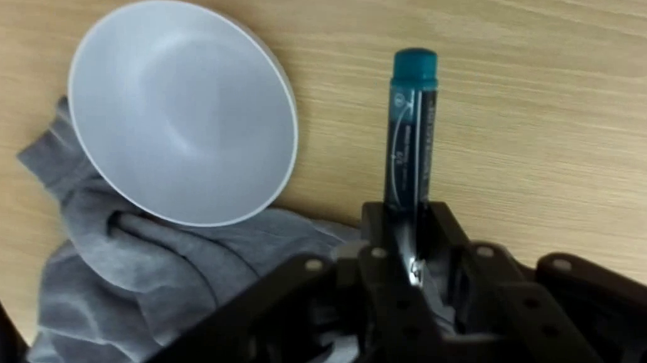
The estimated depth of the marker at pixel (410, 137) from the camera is 15 centimeters.
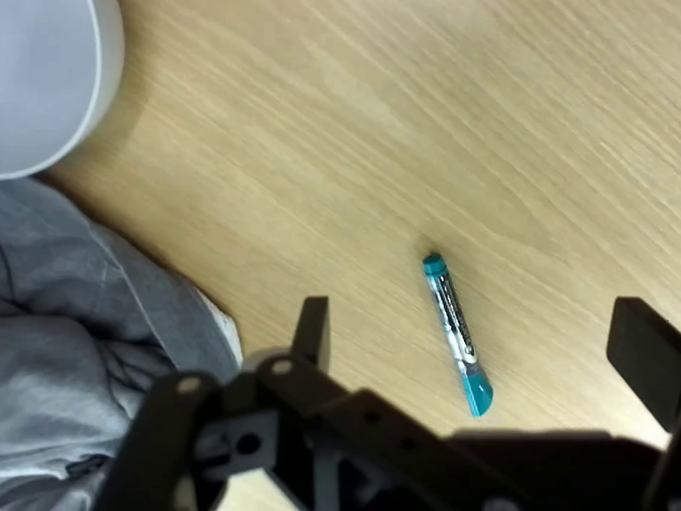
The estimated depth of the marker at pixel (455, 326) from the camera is 37 centimeters.
